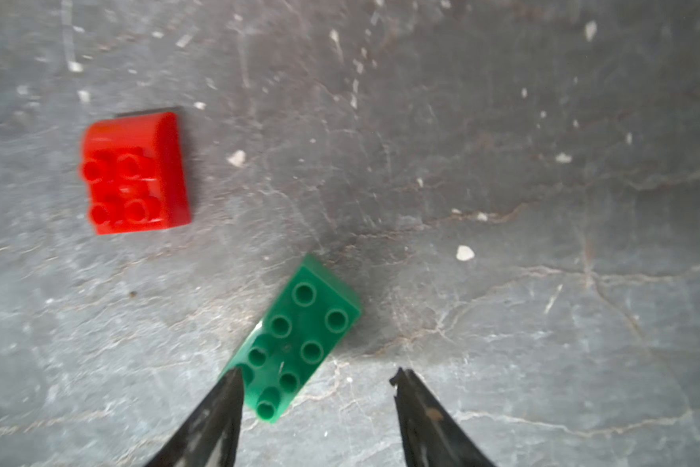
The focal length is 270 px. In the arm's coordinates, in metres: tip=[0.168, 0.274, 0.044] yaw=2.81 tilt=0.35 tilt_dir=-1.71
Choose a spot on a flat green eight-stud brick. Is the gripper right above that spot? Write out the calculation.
Flat green eight-stud brick: pixel (295, 341)
Going straight down, the gripper lands at: (327, 366)
Error right in the image ~ -0.013 m
Error up in the image ~ 0.008 m
Image right, in the arm's axes = (cos(yaw), sin(yaw)) = (cos(2.81), sin(2.81)) = (-0.946, 0.326)
Image up, in the arm's axes = (-sin(yaw), cos(yaw)) = (-0.326, -0.946)
Move = error right * image right + error up * image up = -0.013 * (-0.946, 0.326) + 0.008 * (-0.326, -0.946) = (0.010, -0.012) m
Goal = tip + move = (0.168, 0.274) + (0.010, -0.012) = (0.178, 0.262) m
Length of the move = sqrt(0.010**2 + (-0.012)**2) = 0.016 m
Lined up (within 0.02 m)? 0.016 < 0.02, so yes
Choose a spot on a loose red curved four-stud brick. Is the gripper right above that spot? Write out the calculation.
Loose red curved four-stud brick: pixel (134, 172)
Going straight down, the gripper lands at: (327, 366)
Error right in the image ~ -0.078 m
Error up in the image ~ 0.069 m
Image right, in the arm's axes = (cos(yaw), sin(yaw)) = (cos(2.81), sin(2.81)) = (-0.946, 0.326)
Image up, in the arm's axes = (-sin(yaw), cos(yaw)) = (-0.326, -0.946)
Move = error right * image right + error up * image up = -0.078 * (-0.946, 0.326) + 0.069 * (-0.326, -0.946) = (0.051, -0.091) m
Goal = tip + move = (0.168, 0.274) + (0.051, -0.091) = (0.219, 0.183) m
Length of the move = sqrt(0.051**2 + (-0.091)**2) = 0.104 m
Lined up (within 0.02 m)? 0.104 >= 0.02, so no
